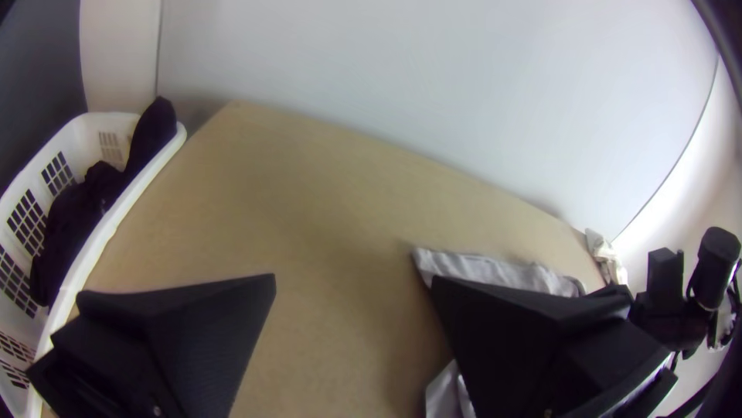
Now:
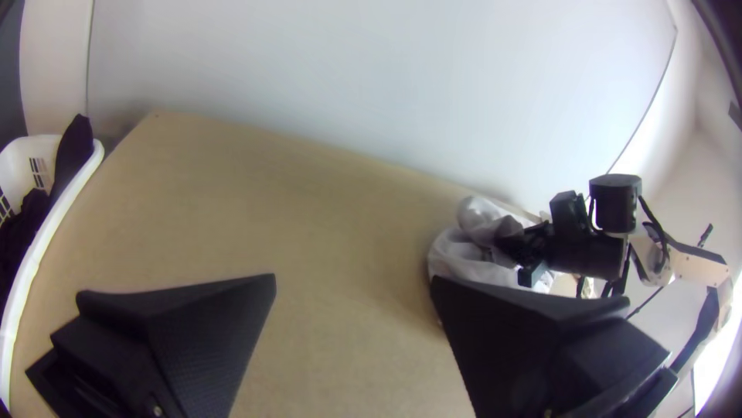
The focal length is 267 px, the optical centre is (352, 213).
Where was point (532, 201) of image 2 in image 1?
[581, 218]
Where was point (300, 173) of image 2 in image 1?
[373, 171]
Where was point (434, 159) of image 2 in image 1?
[492, 168]
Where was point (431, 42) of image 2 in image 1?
[495, 58]
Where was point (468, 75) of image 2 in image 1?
[528, 91]
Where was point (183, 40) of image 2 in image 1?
[261, 37]
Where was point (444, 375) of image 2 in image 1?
hidden
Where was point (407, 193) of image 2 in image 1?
[467, 199]
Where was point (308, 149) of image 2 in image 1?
[380, 150]
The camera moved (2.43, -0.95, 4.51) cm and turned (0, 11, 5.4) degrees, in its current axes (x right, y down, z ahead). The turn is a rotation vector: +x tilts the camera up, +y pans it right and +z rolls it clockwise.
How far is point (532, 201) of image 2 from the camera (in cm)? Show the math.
In image 1: (581, 218)
Lens distortion: too large to triangulate
Estimated depth ≈ 83.5 cm
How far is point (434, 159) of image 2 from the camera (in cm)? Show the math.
In image 1: (492, 168)
Lens distortion: too large to triangulate
Estimated depth ≈ 68.4 cm
